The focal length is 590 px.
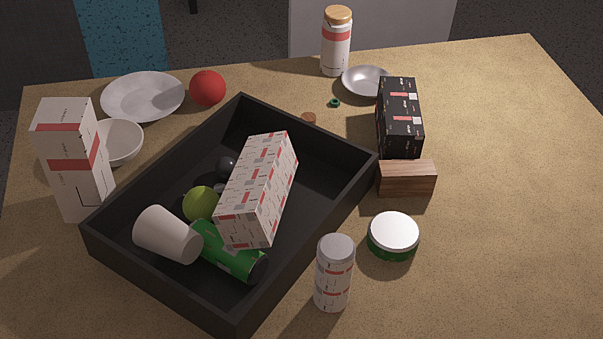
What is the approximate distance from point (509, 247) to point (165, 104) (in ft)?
2.330

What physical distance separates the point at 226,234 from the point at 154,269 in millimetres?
113

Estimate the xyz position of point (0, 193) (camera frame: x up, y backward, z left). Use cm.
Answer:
(-8.5, -212.4, 108.5)

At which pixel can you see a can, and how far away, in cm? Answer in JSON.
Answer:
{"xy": [333, 272], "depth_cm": 79.7}

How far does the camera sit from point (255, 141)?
985mm

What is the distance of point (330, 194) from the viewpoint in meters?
1.042

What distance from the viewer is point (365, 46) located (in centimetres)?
265.9

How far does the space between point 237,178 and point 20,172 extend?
43.5cm

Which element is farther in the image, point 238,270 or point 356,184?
point 356,184

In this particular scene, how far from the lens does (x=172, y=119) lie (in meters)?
1.175

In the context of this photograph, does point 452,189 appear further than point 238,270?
Yes

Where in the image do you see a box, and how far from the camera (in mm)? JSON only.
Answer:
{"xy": [72, 155], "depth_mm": 874}

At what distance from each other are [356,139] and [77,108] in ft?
1.704

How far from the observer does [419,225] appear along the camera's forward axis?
3.287 feet

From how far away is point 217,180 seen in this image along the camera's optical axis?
1057 mm

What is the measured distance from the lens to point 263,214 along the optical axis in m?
0.851

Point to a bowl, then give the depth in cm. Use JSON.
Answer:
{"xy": [363, 80], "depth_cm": 127.7}

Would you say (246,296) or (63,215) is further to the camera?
(63,215)

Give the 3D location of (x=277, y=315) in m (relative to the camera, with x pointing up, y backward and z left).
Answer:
(-0.216, -0.873, 0.035)

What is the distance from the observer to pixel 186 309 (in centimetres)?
83.9
